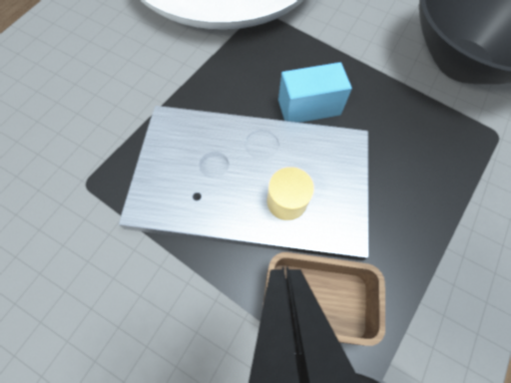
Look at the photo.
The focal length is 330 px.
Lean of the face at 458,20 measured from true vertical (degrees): 41
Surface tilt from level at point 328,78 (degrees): 0
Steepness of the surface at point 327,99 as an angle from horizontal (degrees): 90
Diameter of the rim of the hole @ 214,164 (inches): 1
